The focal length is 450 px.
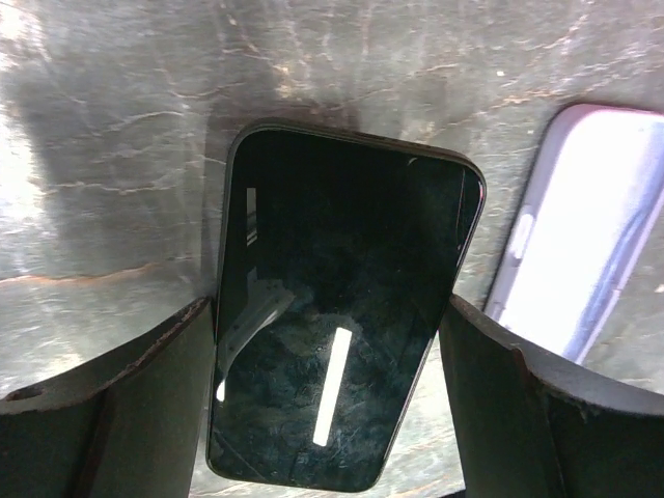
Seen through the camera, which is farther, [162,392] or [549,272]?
[549,272]

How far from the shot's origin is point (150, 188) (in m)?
0.126

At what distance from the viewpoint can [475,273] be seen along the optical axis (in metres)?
0.195

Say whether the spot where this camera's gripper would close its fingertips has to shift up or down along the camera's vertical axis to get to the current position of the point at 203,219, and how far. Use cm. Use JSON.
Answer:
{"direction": "up", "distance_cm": 2.8}

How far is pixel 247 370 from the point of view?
0.492 feet

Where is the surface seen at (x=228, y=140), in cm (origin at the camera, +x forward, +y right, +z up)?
(12.8, -2.9, 3.1)

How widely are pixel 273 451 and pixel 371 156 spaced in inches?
4.69

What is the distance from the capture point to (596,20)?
15.5 cm

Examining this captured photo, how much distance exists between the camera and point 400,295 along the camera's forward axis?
0.446 feet

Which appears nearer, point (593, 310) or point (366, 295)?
point (366, 295)

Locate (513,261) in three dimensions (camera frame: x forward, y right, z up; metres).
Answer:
(0.197, 0.080, -0.006)

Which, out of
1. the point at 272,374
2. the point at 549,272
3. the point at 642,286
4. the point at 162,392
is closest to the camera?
the point at 162,392

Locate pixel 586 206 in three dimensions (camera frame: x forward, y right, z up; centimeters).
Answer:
(19.9, 11.4, 1.9)

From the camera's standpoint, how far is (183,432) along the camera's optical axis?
0.110 m

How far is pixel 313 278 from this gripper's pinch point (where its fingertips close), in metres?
0.021

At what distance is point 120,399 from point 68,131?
0.235 feet

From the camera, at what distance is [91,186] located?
0.120 meters

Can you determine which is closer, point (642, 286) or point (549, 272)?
point (549, 272)

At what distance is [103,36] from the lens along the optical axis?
4.14 inches

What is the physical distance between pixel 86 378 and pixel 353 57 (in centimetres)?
10.6

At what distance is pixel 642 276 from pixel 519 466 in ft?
0.720

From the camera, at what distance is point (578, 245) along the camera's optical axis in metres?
0.211

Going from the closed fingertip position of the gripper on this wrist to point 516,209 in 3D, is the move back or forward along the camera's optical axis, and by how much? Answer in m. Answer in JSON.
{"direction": "forward", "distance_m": 0.037}

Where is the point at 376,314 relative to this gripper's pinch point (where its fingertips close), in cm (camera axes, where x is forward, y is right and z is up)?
(-0.9, 1.5, -0.2)

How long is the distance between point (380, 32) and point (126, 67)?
7.0cm

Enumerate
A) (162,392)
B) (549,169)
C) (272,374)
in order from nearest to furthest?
(162,392) → (272,374) → (549,169)

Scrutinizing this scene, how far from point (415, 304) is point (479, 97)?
7.5 cm
